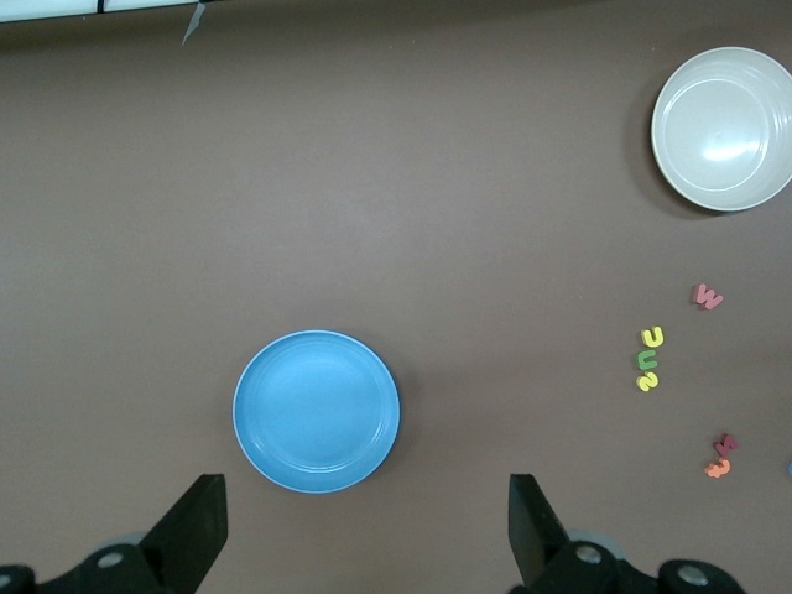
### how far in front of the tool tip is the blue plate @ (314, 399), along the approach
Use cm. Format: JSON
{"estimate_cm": 42}

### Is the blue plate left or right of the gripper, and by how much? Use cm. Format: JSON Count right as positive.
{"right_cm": -9}

